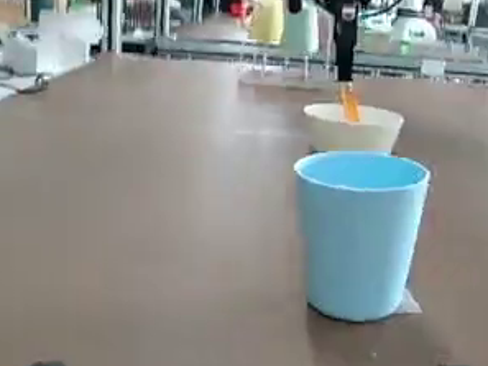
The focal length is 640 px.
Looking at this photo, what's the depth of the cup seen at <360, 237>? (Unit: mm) 340 mm.
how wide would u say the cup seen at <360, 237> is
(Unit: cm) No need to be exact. 7 cm.
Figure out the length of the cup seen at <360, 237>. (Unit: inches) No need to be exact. 4 in.
